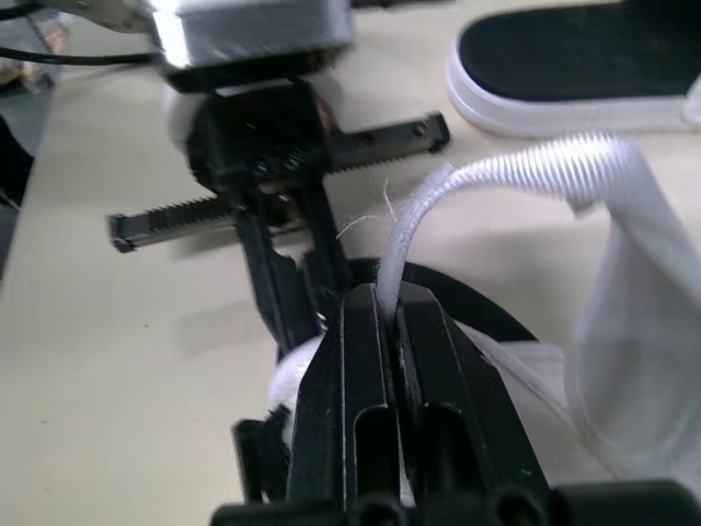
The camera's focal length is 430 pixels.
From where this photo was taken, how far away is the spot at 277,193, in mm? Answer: 139
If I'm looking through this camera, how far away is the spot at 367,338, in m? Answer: 0.073
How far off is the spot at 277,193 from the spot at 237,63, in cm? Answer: 5.3
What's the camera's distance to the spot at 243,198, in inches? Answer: 5.3
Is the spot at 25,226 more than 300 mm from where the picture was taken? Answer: no
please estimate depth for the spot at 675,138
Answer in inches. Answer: 8.8
